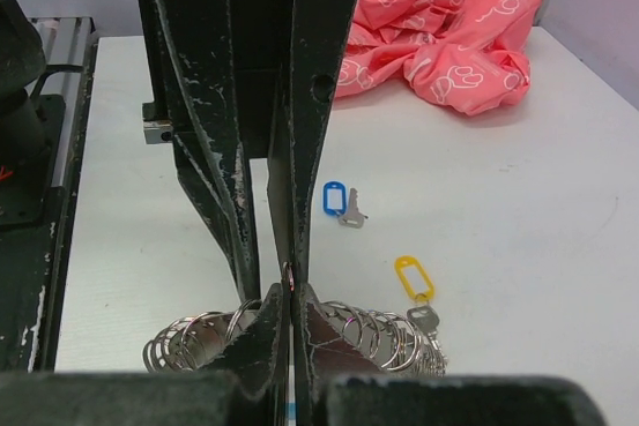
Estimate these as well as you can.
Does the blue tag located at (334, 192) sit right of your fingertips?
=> Yes.
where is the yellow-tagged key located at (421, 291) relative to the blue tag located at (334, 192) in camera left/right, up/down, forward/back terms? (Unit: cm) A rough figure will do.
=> 7 centimetres to the right, 9 centimetres down, 7 centimetres back.
